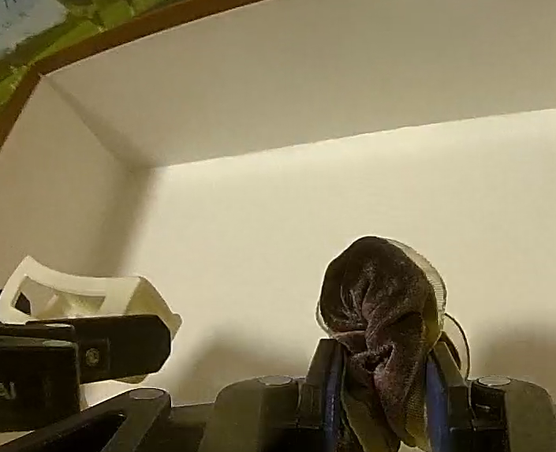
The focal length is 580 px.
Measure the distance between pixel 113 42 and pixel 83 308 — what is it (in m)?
0.181

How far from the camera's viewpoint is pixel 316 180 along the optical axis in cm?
34.1

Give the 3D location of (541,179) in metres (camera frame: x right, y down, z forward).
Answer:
(0.131, -0.023, 0.274)

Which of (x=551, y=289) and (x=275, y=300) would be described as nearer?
(x=551, y=289)

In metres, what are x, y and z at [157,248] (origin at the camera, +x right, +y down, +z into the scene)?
(-0.077, 0.014, 0.370)

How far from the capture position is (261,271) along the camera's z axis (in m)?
0.323

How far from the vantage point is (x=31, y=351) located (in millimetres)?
118

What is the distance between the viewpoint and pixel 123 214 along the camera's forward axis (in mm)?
404

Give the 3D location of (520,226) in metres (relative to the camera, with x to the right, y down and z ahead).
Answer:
(0.116, 0.001, 0.266)

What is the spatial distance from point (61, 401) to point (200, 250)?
232 millimetres

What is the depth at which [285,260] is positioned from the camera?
320mm

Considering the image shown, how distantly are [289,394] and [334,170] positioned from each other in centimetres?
24.9

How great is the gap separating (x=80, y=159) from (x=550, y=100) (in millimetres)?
295

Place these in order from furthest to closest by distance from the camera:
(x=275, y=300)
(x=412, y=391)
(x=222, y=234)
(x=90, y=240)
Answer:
(x=90, y=240) > (x=222, y=234) > (x=275, y=300) > (x=412, y=391)

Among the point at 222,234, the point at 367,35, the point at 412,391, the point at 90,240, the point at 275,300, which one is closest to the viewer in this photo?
the point at 412,391

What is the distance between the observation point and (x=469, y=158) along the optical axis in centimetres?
30.0

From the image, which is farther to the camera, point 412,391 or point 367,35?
point 367,35

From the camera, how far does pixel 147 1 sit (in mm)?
532

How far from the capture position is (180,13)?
11.64 inches

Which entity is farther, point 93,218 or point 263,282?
point 93,218

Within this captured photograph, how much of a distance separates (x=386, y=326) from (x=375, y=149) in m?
0.218

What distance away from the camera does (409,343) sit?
0.396 ft
